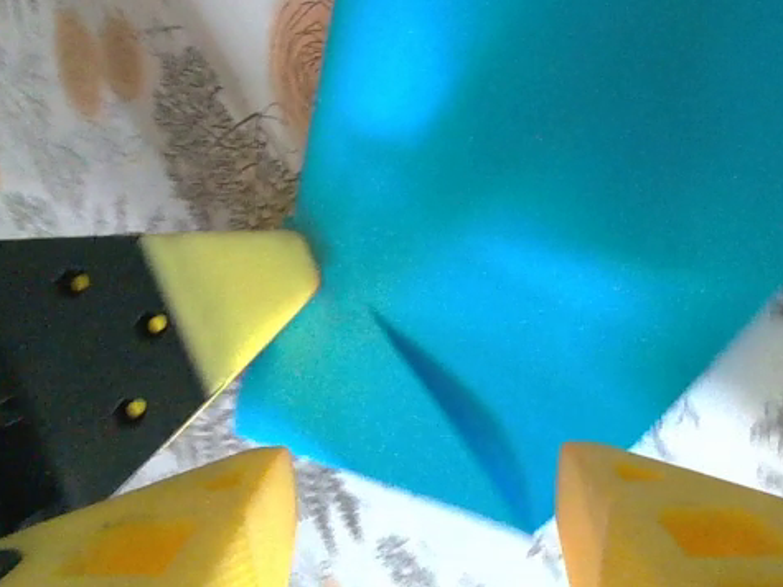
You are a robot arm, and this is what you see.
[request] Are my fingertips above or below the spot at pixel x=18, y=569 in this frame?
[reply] The fingertips appear above the spot at pixel x=18, y=569 in the frame.
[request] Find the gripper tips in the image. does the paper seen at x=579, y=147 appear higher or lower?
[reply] The paper seen at x=579, y=147 is higher in the image.
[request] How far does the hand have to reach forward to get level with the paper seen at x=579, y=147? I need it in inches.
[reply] 1.2 in ahead.
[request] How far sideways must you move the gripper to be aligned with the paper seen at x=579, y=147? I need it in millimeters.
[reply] About 25 mm right, I think.
